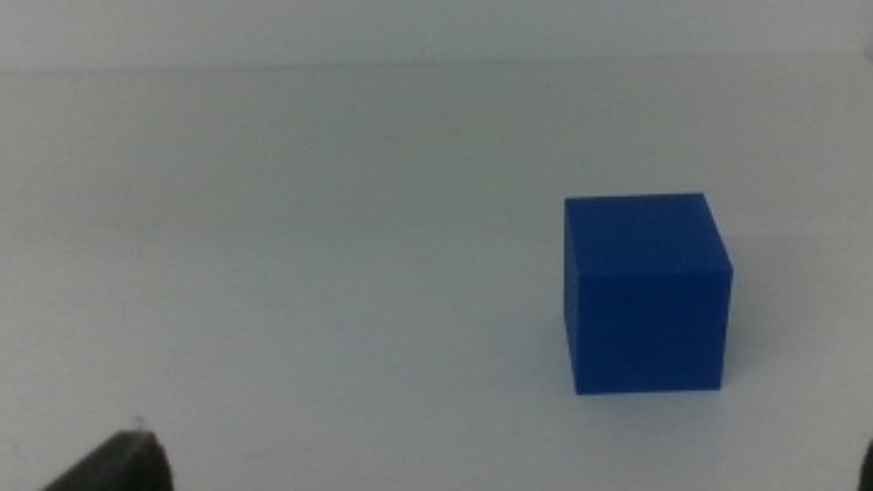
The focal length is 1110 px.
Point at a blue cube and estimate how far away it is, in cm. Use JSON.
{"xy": [646, 290], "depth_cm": 35.9}
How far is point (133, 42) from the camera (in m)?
0.633
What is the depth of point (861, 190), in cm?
49.8
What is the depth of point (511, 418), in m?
0.375
